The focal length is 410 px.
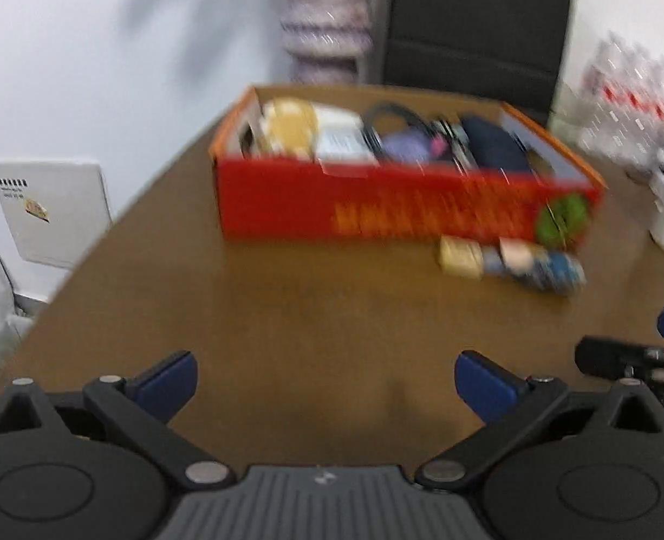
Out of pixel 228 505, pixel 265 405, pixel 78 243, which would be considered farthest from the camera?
pixel 78 243

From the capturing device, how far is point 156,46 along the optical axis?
59.9cm

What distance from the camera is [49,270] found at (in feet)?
3.240

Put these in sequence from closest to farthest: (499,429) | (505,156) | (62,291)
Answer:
(499,429), (62,291), (505,156)

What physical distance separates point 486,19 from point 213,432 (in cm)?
55.2

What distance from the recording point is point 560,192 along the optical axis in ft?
0.937

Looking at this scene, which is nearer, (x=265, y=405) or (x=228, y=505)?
(x=228, y=505)

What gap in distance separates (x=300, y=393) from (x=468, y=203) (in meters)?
0.185

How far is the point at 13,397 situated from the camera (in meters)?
0.070

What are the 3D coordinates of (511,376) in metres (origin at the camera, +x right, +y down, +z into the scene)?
(0.051, 0.031, 0.105)

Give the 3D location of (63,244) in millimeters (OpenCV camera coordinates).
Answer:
(-714, -61, 907)

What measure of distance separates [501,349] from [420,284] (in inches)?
2.96

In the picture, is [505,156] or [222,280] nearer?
[222,280]

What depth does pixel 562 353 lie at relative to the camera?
0.770ft

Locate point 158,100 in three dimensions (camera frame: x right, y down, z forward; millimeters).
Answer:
(-325, -316, 663)

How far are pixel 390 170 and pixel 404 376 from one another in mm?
137

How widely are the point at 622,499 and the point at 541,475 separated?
0.016m

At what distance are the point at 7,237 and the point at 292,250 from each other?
1142mm

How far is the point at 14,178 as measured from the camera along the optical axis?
2.589 feet

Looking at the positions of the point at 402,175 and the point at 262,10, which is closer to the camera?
the point at 402,175

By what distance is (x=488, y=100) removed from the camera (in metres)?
0.503

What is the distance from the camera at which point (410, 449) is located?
0.604ft

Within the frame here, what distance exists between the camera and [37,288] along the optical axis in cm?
105.1
